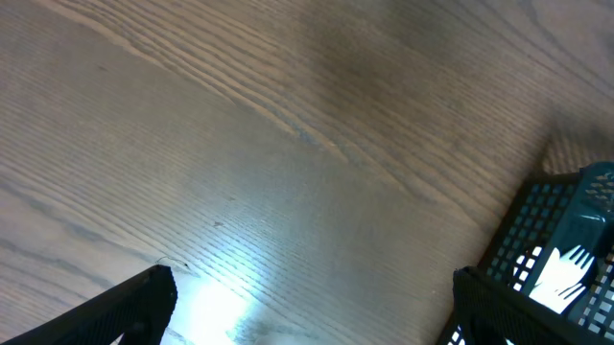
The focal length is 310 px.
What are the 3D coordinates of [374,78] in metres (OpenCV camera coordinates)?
(0.070, -0.102, 0.334)

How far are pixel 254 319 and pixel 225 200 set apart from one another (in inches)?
5.18

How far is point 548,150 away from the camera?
338 mm

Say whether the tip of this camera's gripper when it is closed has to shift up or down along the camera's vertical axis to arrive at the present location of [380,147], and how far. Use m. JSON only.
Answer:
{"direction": "up", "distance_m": 0.062}

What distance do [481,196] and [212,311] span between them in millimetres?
316

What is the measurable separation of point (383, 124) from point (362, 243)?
131 millimetres

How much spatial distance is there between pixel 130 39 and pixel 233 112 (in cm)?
13.4

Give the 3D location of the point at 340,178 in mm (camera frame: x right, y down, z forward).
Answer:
(32, 6, 334)

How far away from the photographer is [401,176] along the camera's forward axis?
33.5 cm

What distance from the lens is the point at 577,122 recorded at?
339 millimetres

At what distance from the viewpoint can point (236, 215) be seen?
33.2 centimetres

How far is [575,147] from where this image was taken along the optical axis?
1.112 ft

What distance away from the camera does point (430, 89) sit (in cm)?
33.5

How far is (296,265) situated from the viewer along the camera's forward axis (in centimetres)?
33.4

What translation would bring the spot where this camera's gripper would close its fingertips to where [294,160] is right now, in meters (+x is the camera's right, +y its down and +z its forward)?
(-0.016, -0.047, 0.237)

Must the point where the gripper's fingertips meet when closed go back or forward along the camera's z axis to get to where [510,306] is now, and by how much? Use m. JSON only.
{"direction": "back", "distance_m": 0.027}

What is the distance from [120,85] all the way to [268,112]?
6.29 inches

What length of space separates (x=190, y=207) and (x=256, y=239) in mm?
78

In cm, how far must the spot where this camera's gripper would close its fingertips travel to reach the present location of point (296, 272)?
25.0

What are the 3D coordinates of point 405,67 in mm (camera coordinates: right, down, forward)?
(103, -114, 334)

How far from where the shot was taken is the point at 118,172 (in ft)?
1.079

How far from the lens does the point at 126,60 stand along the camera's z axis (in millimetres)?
328
